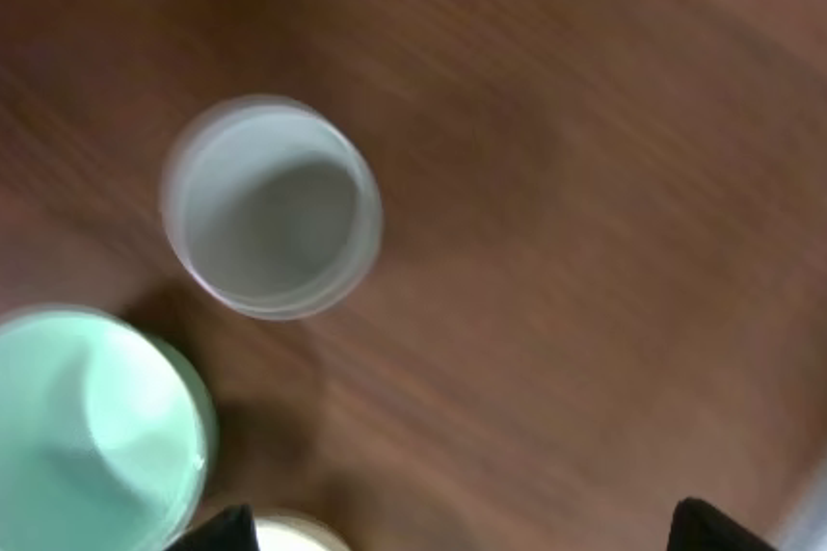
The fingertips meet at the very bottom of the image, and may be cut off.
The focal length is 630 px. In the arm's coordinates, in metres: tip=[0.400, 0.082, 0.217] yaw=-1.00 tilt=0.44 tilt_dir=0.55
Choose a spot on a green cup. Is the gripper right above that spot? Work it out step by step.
Green cup: pixel (74, 446)
Where the gripper would land: (466, 371)
Error right in the image ≈ -0.202 m
Error up in the image ≈ -0.040 m
Image right, in the arm's axes = (cos(yaw), sin(yaw)) = (cos(-1.00), sin(-1.00)) = (0.540, -0.841)
Image up, in the arm's axes = (-sin(yaw), cos(yaw)) = (0.841, 0.540)
Move = error right × image right + error up × image up = -0.202 × (0.540, -0.841) + (-0.040) × (0.841, 0.540) = (-0.143, 0.148) m
New position = tip + move = (0.400, 0.082) + (-0.143, 0.148) = (0.257, 0.230) m
Distance to move = √((-0.143)² + 0.148²) = 0.206 m
Lined up (within 0.02 m)? 0.206 ≥ 0.02, so no
